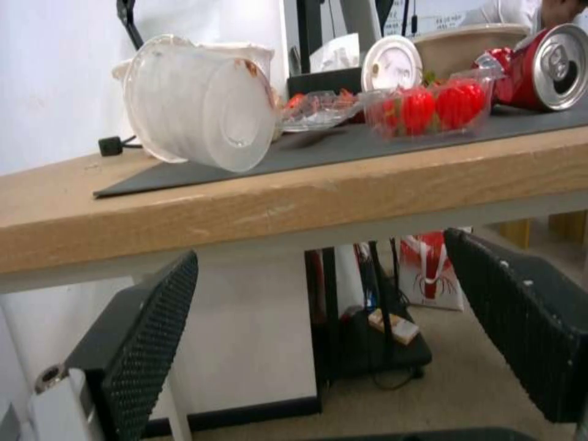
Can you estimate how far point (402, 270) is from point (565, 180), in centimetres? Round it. 134 cm
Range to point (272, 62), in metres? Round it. 0.73 m
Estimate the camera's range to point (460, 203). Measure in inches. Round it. 7 in
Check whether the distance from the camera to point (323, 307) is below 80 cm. no
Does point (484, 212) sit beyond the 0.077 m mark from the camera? yes
